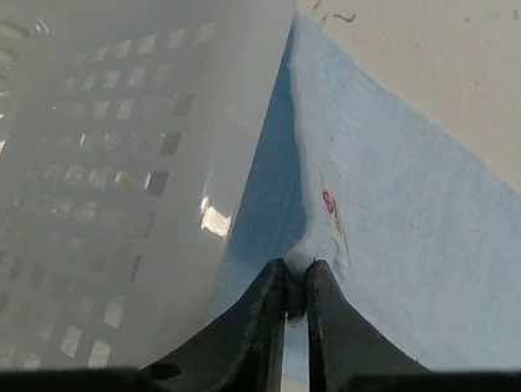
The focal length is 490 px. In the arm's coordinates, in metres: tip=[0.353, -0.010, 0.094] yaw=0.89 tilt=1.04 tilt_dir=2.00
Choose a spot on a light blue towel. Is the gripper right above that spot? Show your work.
Light blue towel: at (442, 256)
Where the gripper would land: (188, 248)
Error right in the picture ≈ 0.174 m
Error up in the picture ≈ -0.015 m
Picture right, in the arm's axes = (cos(yaw), sin(yaw)) = (cos(0.89), sin(0.89)) = (0.629, 0.777)
Picture up, in the arm's axes = (-sin(yaw), cos(yaw)) = (-0.777, 0.629)
Move = error right × picture right + error up × picture up = 0.174 × (0.629, 0.777) + (-0.015) × (-0.777, 0.629) = (0.121, 0.126) m
New position = tip + move = (0.353, -0.010) + (0.121, 0.126) = (0.474, 0.116) m
Length of the move = √(0.121² + 0.126²) = 0.175 m
Lined up (within 0.02 m)? 0.175 ≥ 0.02, so no
